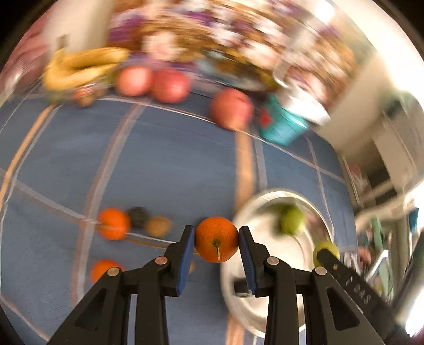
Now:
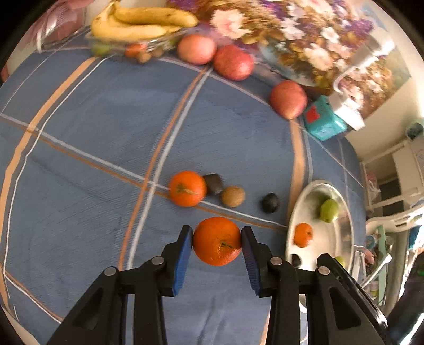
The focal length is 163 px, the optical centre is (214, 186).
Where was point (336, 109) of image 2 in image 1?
[288, 106]
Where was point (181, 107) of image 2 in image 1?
[114, 144]
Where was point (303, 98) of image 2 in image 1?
[244, 104]
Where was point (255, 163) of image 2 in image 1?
[187, 187]
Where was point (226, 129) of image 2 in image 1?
[155, 158]
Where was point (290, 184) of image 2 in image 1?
[235, 202]
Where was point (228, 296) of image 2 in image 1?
[172, 322]
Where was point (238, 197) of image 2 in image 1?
[161, 227]
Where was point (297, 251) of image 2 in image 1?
hidden
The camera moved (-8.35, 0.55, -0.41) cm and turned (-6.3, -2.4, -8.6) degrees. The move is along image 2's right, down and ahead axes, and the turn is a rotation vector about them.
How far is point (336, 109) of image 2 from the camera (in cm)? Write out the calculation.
In image 1: (288, 106)
Lens distortion: too large to triangulate
Estimated depth ≈ 24.1 cm
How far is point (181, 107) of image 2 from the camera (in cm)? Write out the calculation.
In image 1: (114, 144)
Lens distortion: too large to triangulate
Estimated depth ≈ 20.8 cm
